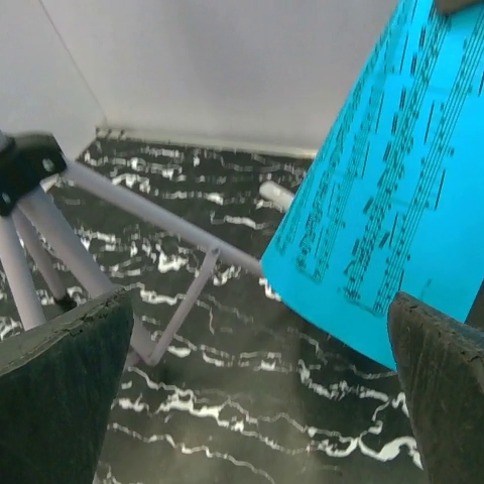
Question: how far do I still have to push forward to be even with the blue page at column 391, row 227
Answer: That'd be 64 mm.

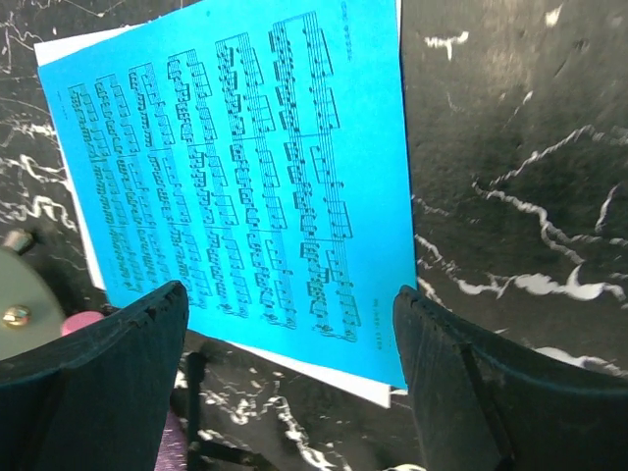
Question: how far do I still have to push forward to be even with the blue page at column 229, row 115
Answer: That'd be 120 mm.

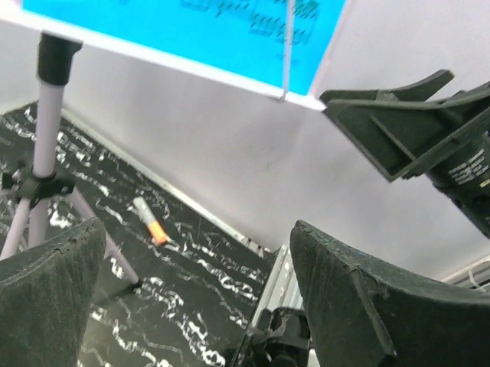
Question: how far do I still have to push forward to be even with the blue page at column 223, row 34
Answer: That'd be 141 mm.

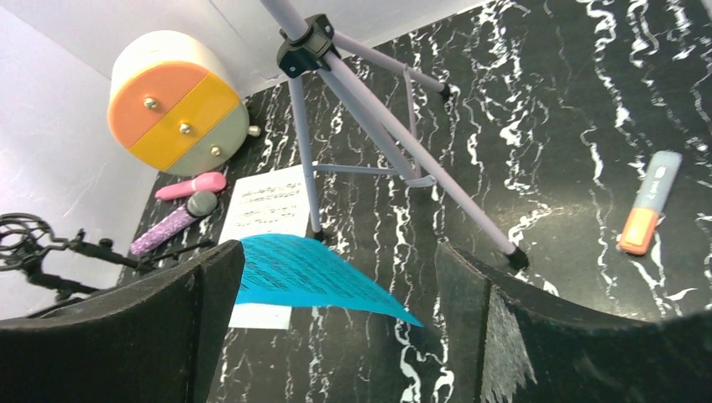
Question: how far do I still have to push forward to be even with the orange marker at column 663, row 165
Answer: That'd be 189 mm.

